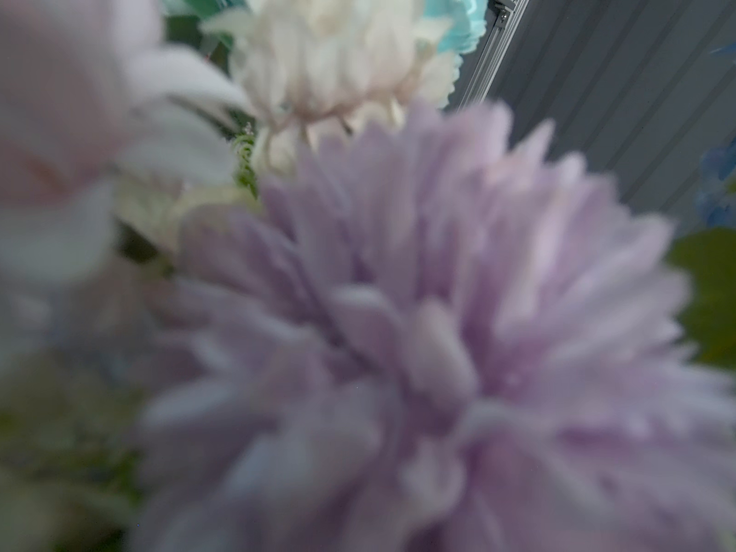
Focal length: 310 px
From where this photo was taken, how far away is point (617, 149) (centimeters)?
55.2
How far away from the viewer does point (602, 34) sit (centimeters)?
53.8
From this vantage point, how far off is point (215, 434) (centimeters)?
5.4
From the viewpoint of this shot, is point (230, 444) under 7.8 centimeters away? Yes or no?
Yes.
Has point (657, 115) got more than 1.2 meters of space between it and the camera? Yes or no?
No.
